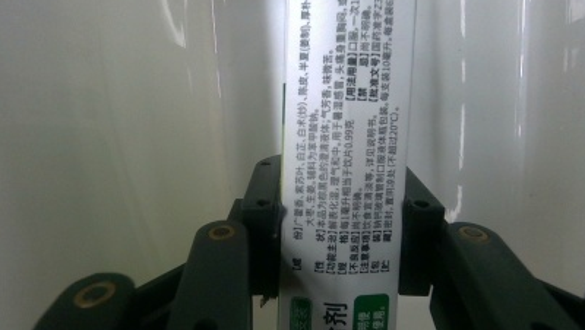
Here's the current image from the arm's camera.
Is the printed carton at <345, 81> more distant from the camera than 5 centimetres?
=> Yep.
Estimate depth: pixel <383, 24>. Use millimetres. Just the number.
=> 73
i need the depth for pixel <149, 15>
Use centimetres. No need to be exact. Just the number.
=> 18
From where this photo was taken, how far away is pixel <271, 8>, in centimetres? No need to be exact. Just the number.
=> 17
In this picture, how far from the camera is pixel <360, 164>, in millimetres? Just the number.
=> 76
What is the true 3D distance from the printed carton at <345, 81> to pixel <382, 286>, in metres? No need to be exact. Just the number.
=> 0.05
